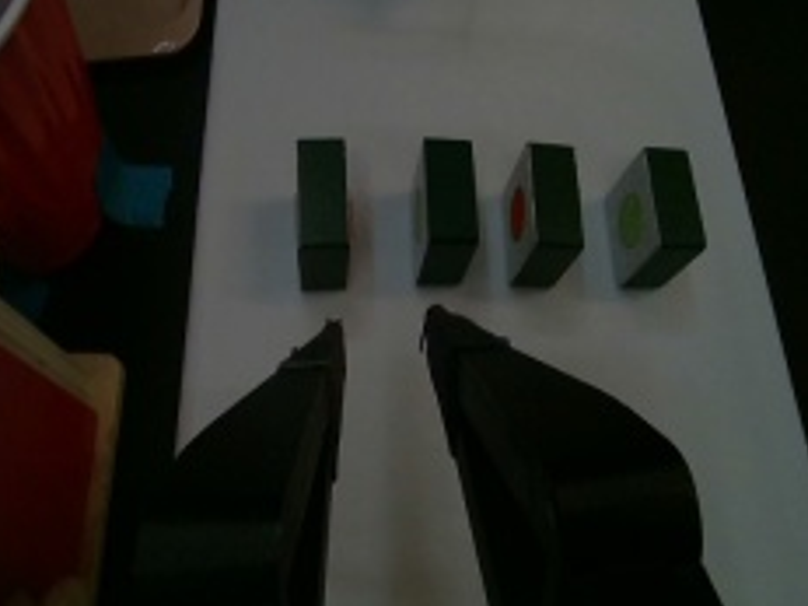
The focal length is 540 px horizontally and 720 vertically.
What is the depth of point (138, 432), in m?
0.210
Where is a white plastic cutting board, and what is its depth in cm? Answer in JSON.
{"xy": [379, 29], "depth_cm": 27.7}
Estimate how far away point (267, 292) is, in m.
0.231
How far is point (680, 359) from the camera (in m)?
0.235
